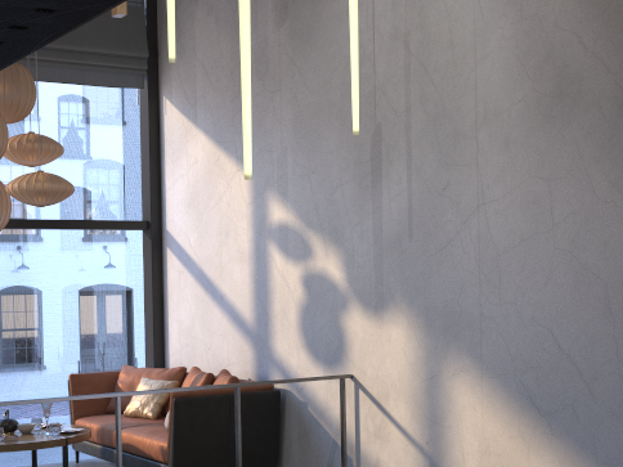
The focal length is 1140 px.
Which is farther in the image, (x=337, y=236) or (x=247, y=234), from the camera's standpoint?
(x=247, y=234)

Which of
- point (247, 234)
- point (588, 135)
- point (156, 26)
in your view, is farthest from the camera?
point (156, 26)

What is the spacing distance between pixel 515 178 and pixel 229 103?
140 inches

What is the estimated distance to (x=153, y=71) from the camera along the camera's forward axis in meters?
10.4

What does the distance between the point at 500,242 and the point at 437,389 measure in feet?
3.46

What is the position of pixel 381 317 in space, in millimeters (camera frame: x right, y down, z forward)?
(447, 534, 7264)

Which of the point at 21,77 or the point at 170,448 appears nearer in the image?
the point at 170,448

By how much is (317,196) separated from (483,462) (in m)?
2.43

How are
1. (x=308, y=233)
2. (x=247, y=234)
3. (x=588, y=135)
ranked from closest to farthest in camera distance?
(x=588, y=135), (x=308, y=233), (x=247, y=234)

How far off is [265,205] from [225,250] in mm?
758

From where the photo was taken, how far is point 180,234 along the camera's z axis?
32.7 ft

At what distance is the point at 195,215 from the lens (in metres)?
9.72

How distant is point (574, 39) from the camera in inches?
226

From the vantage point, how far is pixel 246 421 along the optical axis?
8183 mm

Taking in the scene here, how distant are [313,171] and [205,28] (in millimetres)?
2147

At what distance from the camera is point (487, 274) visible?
633 cm

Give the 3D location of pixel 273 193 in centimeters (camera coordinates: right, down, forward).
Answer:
(-27, -29, 852)

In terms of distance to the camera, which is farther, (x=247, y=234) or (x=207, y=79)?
(x=207, y=79)

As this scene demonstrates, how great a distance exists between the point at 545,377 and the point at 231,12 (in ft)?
14.7

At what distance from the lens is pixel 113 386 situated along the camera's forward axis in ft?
32.4

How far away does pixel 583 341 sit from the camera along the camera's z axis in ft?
18.5

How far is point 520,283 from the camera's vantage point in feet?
20.0

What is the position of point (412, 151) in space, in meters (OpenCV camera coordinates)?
(0.62, -0.50, 6.97)
